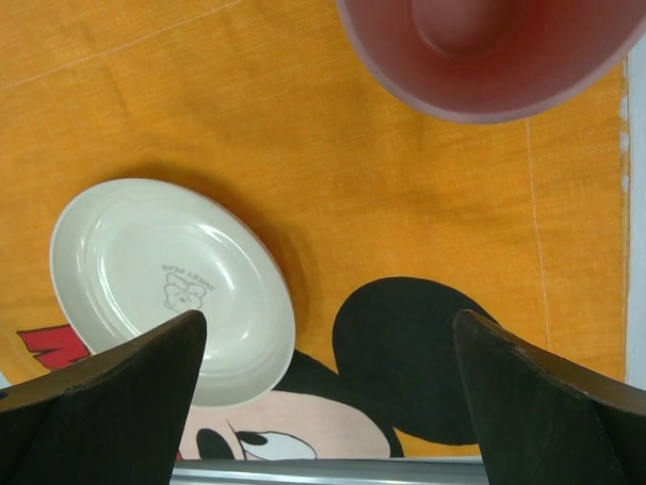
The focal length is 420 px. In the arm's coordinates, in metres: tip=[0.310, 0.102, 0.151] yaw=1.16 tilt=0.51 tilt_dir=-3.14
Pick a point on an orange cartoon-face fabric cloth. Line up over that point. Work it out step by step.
Orange cartoon-face fabric cloth: pixel (399, 219)
Spot straight below the gripper: (375, 211)
Offset right in the image ~ 0.015 m
Offset up in the image ~ -0.003 m
Image right, in the arm's axes = (cos(yaw), sin(yaw)) = (cos(1.16), sin(1.16)) = (0.399, 0.917)
Image up, in the arm's axes = (-sin(yaw), cos(yaw)) = (-0.917, 0.399)
Move = offset right * image right + offset up * image up = 0.015 * (0.399, 0.917) + (-0.003) * (-0.917, 0.399) = (0.009, 0.013) m
Target = tip + move = (0.310, 0.102) + (0.009, 0.013) = (0.319, 0.115) m
Distance to move = sqrt(0.009**2 + 0.013**2) = 0.016 m
Already lined up (within 0.02 m)? 0.016 < 0.02, so yes
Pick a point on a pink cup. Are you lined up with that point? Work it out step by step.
Pink cup: pixel (465, 61)
Spot straight below the gripper: (375, 211)
Offset right in the image ~ 0.045 m
Offset up in the image ~ 0.088 m
Image right, in the arm's axes = (cos(yaw), sin(yaw)) = (cos(1.16), sin(1.16)) = (0.399, 0.917)
Image up, in the arm's axes = (-sin(yaw), cos(yaw)) = (-0.917, 0.399)
Move = offset right * image right + offset up * image up = 0.045 * (0.399, 0.917) + 0.088 * (-0.917, 0.399) = (-0.063, 0.076) m
Target = tip + move = (0.310, 0.102) + (-0.063, 0.076) = (0.247, 0.178) m
Distance to move = sqrt((-0.063)**2 + 0.076**2) = 0.099 m
Lined up (within 0.02 m)? 0.099 >= 0.02, so no
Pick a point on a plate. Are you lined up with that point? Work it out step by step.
Plate: pixel (145, 251)
Spot straight below the gripper: (375, 211)
Offset right in the image ~ -0.173 m
Offset up in the image ~ -0.044 m
Image right, in the arm's axes = (cos(yaw), sin(yaw)) = (cos(1.16), sin(1.16)) = (0.399, 0.917)
Image up, in the arm's axes = (-sin(yaw), cos(yaw)) = (-0.917, 0.399)
Move = offset right * image right + offset up * image up = -0.173 * (0.399, 0.917) + (-0.044) * (-0.917, 0.399) = (-0.029, -0.176) m
Target = tip + move = (0.310, 0.102) + (-0.029, -0.176) = (0.281, -0.074) m
Distance to move = sqrt((-0.029)**2 + (-0.176)**2) = 0.178 m
Lined up (within 0.02 m)? 0.178 >= 0.02, so no
